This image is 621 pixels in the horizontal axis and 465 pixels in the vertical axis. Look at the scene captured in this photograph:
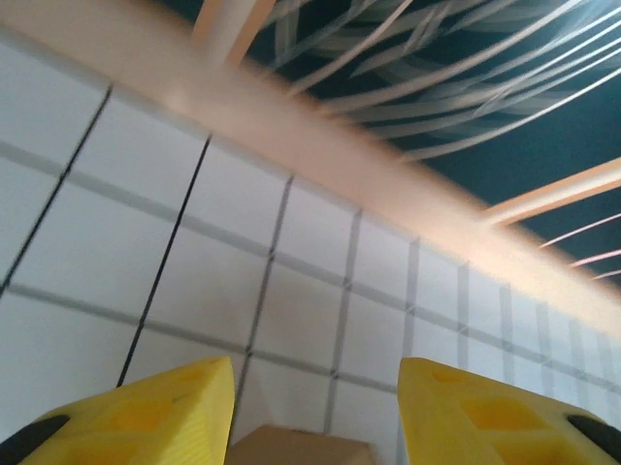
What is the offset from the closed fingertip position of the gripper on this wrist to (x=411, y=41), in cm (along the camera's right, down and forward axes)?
(7.2, -17.1, 17.6)

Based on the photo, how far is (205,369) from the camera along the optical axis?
0.268 feet

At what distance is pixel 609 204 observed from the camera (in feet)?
1.280

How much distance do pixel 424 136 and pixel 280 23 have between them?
16.0cm

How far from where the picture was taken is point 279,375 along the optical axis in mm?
370

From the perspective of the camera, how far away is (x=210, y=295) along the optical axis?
0.357 metres

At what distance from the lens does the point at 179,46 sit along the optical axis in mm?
308

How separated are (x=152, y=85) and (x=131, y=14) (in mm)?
70

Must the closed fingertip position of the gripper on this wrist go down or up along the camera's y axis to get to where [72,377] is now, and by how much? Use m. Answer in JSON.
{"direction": "down", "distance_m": 0.073}

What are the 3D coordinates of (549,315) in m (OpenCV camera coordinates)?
(0.416, 0.140, 0.657)

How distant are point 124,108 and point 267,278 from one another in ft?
0.707

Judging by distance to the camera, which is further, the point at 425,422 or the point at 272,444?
the point at 272,444

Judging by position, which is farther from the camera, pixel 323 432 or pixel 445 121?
pixel 323 432

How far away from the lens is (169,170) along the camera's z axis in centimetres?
37.1

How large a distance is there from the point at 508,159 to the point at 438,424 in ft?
1.151

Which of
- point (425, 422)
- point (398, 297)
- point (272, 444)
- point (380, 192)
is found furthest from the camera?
point (398, 297)

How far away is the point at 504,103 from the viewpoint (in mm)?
303

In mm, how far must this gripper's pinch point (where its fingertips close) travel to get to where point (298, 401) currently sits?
307

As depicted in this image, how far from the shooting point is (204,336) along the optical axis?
1.127 ft

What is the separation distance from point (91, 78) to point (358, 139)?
0.257 m

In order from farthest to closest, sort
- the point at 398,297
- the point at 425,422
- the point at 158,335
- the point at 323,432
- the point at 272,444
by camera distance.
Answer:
1. the point at 398,297
2. the point at 323,432
3. the point at 158,335
4. the point at 272,444
5. the point at 425,422

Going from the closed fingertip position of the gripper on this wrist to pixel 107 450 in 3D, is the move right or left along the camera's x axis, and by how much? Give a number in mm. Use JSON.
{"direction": "left", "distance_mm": 32}

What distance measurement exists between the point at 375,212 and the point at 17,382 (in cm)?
38.3

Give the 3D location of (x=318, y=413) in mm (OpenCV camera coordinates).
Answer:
(10, 178, 380)

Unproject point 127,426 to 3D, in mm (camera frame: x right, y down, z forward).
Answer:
(-34, 36, 71)

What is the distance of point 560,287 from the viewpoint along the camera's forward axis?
1.917 ft

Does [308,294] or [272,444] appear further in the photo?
[308,294]
